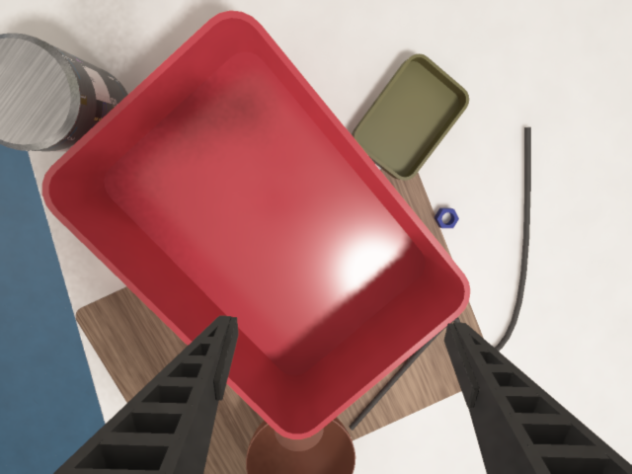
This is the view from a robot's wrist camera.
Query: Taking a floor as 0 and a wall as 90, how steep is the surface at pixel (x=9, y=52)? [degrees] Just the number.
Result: 0
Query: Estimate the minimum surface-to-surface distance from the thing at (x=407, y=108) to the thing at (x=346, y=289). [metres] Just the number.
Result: 0.010
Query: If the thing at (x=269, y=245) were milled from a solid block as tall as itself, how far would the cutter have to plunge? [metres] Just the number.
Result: 0.095
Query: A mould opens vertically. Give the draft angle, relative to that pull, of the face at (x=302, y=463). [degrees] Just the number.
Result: 40
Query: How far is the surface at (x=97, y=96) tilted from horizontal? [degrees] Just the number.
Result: 90
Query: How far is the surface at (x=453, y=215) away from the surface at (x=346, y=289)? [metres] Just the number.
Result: 0.128
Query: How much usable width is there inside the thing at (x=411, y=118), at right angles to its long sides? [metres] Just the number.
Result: 0.064
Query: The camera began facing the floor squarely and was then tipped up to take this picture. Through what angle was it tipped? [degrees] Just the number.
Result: 12
